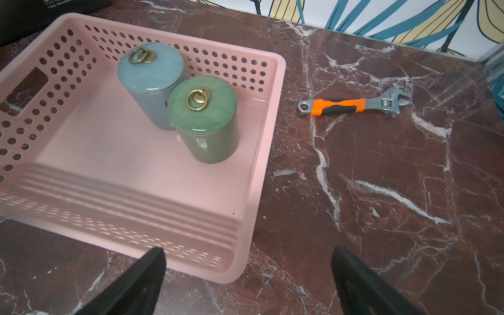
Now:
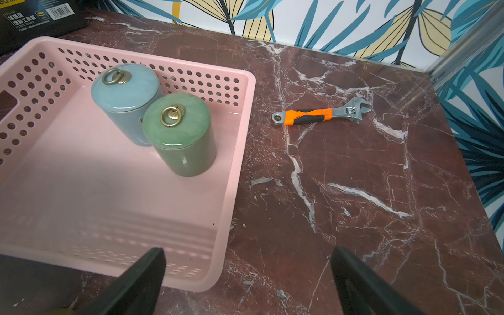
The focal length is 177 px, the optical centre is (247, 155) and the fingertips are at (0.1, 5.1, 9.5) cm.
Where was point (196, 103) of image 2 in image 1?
[222, 87]
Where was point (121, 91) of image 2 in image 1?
[146, 72]
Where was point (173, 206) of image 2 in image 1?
[193, 193]
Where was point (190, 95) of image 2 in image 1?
[215, 79]
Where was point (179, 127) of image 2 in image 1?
[205, 112]
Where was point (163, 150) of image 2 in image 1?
[187, 135]
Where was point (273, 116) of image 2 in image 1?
[299, 105]
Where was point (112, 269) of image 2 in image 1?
[138, 252]
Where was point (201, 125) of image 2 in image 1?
[227, 111]
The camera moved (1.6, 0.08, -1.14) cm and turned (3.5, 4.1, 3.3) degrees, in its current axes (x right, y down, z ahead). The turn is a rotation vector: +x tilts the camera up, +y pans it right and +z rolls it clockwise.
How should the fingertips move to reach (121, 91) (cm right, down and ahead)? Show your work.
Same point in image 1: (146, 72)
Lens distortion: small
With the camera's turn undone = (146, 72) rotated by (-3.5, -4.1, -3.3) degrees = (127, 88)
Shift in x = 127 − 121 = 6 px, too small to triangulate
Depth by eye ≈ 21.7 cm
Right of the camera ≈ -15.5 cm
Down from the camera ≈ -7.2 cm
Offset = (right, down, depth) − fingertips = (-15.5, -7.2, 21.7) − (0.1, 5.1, 9.5) = (-15.6, -12.3, 12.2) cm
Is that point where the fingertips would close? no
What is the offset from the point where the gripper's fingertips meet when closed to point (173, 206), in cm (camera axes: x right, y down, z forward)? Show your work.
Same point in image 1: (193, 193)
Lens distortion: small
With the camera's turn undone = (193, 193) rotated by (-3.5, -4.1, -3.3) degrees = (181, 209)
Shift in x = 181 − 173 = 8 px, too small to triangulate
Depth by eye ≈ 25.0 cm
Right of the camera ≈ -10.5 cm
Down from the camera ≈ 6.8 cm
Offset = (right, down, depth) − fingertips = (-10.5, 6.8, 25.0) − (0.1, 5.1, 9.5) = (-10.6, 1.7, 15.5) cm
Is that point where the fingertips would close? no
